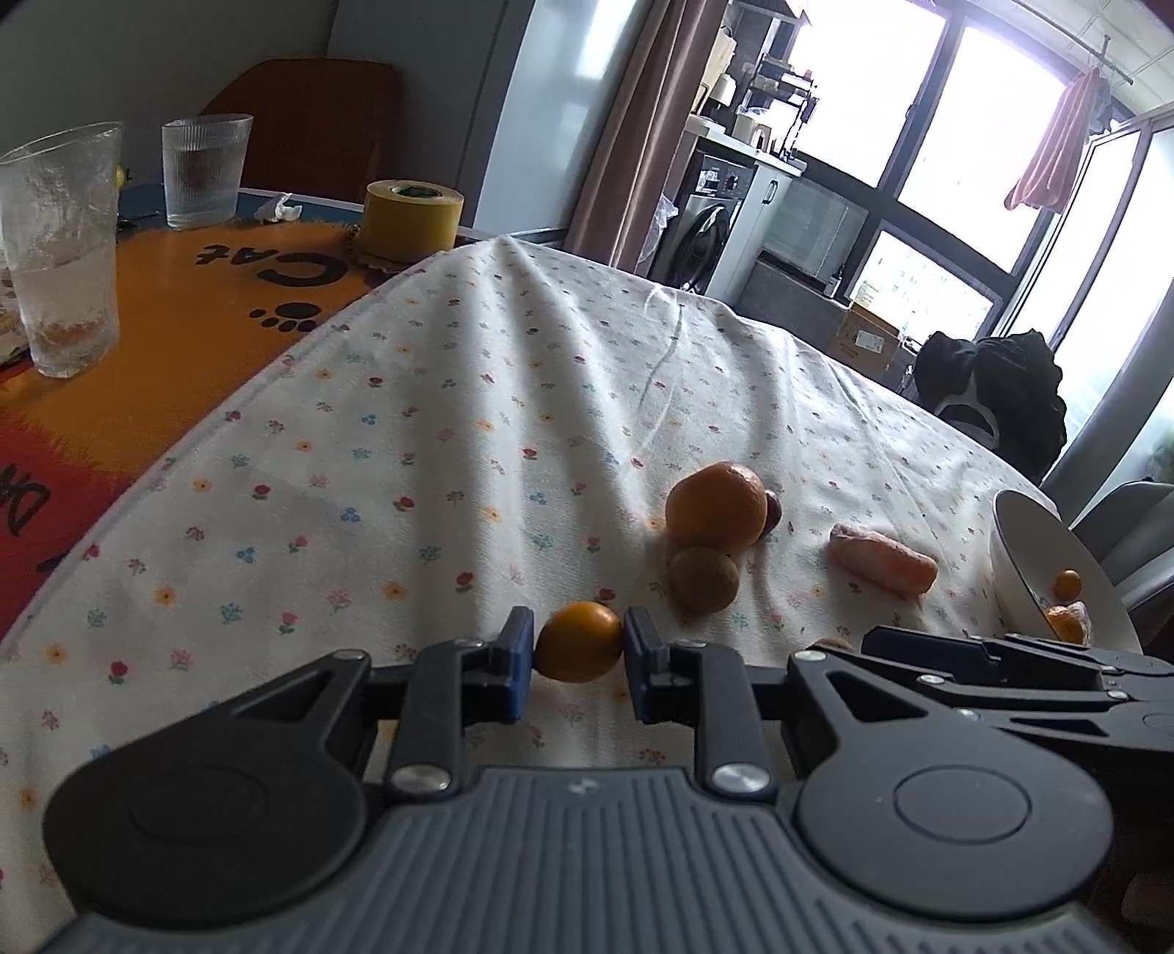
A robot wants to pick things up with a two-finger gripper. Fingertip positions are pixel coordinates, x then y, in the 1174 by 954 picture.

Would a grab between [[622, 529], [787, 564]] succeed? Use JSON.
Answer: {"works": true}

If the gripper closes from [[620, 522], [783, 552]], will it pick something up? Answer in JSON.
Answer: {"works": true}

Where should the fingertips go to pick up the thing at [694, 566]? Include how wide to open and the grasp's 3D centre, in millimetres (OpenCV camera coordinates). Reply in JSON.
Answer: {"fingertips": [[644, 542], [772, 561]], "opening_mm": 61, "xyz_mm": [54, 26, 218]}

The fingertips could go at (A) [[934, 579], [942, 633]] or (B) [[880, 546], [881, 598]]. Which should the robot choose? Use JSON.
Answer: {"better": "B", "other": "slips"}

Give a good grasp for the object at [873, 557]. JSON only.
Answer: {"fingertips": [[841, 578], [853, 522]]}

